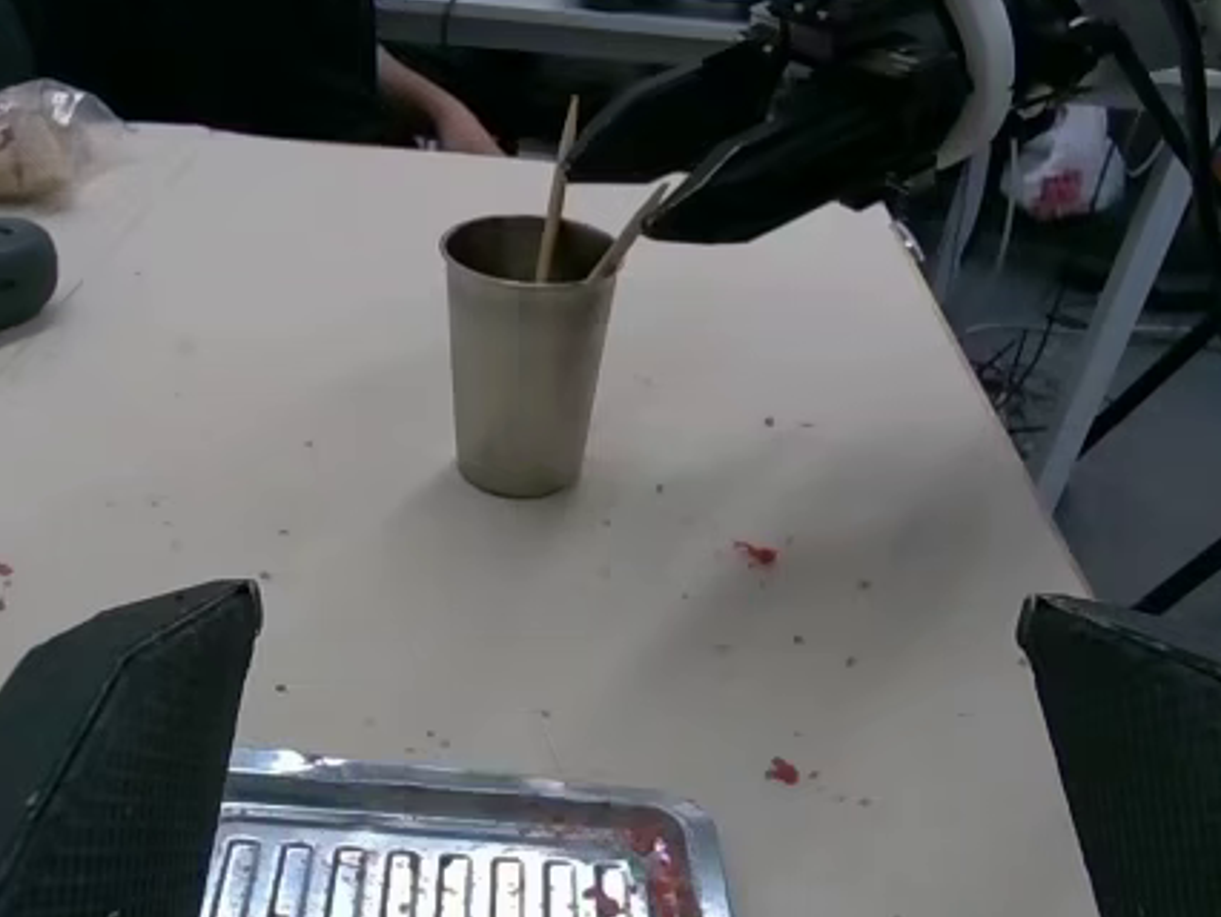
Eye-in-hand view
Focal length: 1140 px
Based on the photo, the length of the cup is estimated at 9.5cm.
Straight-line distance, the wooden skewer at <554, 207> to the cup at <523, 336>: 4.3cm.
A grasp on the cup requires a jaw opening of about 4.9cm.
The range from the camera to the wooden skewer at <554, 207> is 35.8cm.
